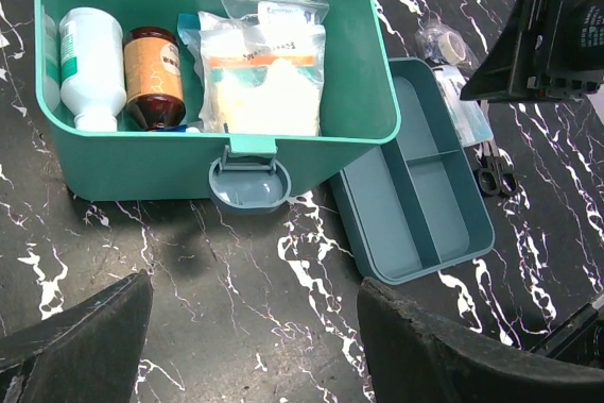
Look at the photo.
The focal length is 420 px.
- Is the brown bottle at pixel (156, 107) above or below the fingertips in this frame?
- In the frame, the brown bottle at pixel (156, 107) is above the fingertips.
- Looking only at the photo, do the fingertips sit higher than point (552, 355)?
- Yes.
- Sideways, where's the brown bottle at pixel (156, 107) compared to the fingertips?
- Roughly 7 cm left for the brown bottle at pixel (156, 107).
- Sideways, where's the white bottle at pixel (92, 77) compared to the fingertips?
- Roughly 11 cm left for the white bottle at pixel (92, 77).
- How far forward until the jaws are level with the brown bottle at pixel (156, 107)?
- About 19 cm, forward only.
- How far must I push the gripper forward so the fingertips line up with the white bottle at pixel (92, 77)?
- I'd say 19 cm.
